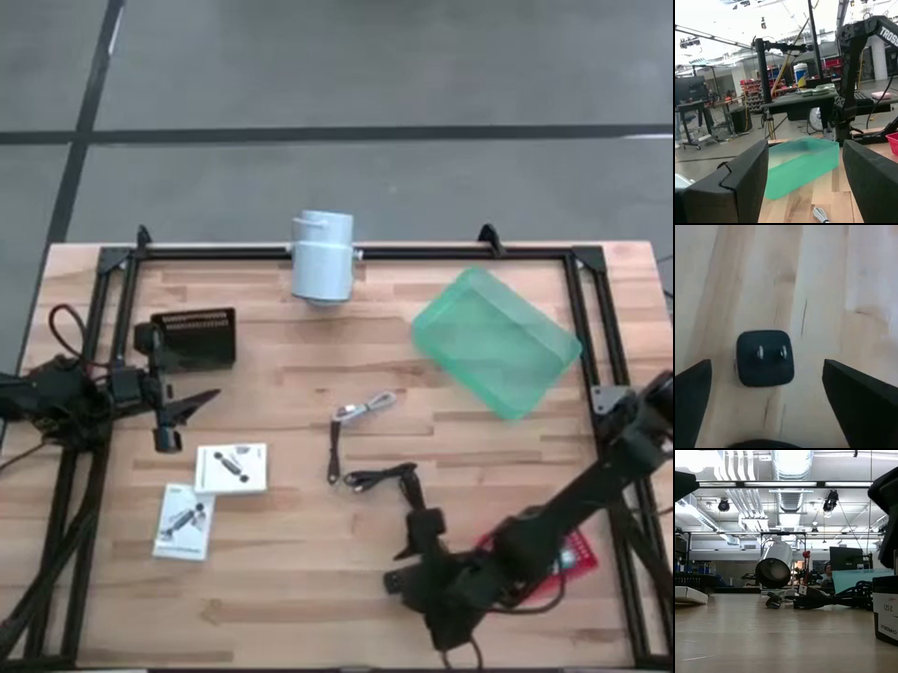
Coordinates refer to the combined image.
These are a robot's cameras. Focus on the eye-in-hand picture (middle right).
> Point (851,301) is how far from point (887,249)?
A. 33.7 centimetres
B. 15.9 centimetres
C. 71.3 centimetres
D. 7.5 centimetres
D.
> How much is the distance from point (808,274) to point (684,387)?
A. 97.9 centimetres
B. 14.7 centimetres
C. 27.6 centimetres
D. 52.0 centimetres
B.
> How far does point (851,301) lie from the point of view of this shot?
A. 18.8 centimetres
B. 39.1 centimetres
A.
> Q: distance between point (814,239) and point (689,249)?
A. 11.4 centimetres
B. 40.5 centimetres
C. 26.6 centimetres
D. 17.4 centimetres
A.
